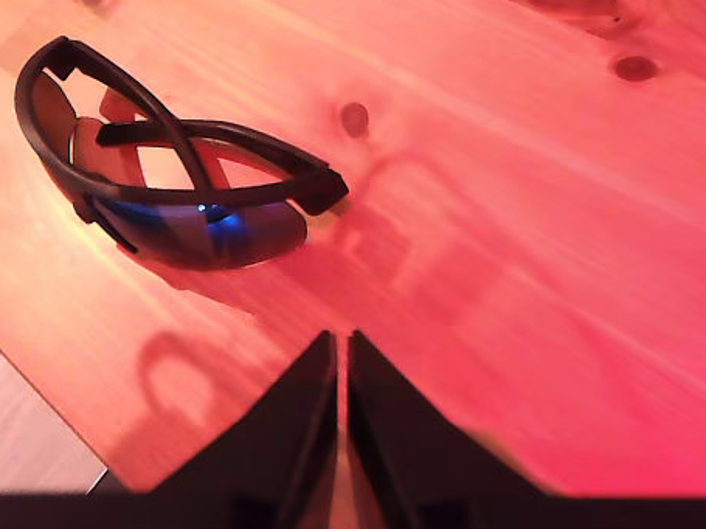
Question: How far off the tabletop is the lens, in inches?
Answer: 8.8 inches

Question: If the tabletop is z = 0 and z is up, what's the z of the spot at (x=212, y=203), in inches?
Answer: 1.6 inches

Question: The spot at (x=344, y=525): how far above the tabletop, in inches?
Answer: 0.0 inches

